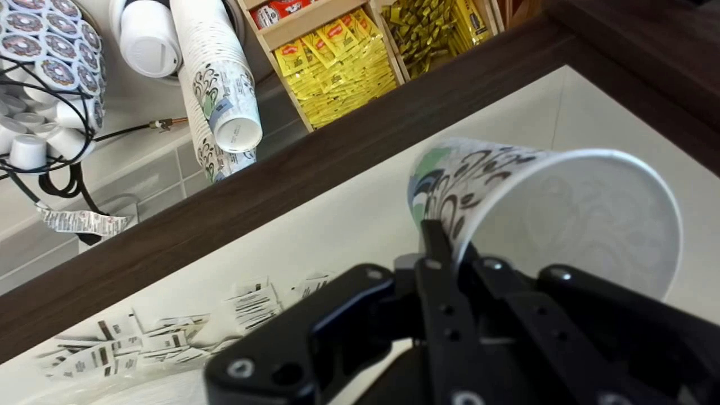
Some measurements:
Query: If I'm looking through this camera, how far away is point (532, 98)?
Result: 28.9 cm.
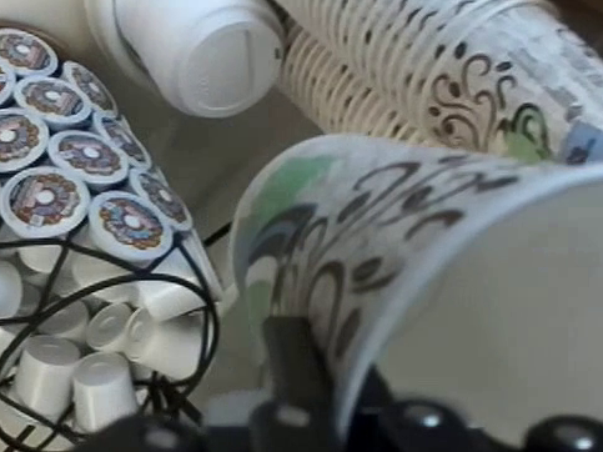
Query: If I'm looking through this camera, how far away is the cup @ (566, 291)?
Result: 18.1 cm.
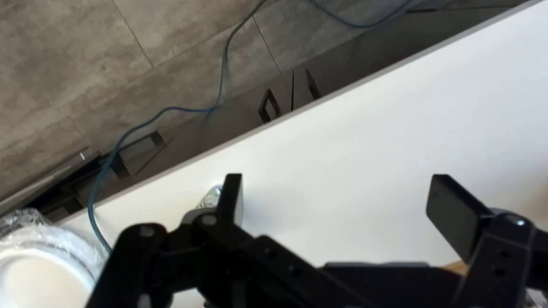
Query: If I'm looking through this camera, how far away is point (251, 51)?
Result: 140.6 cm.
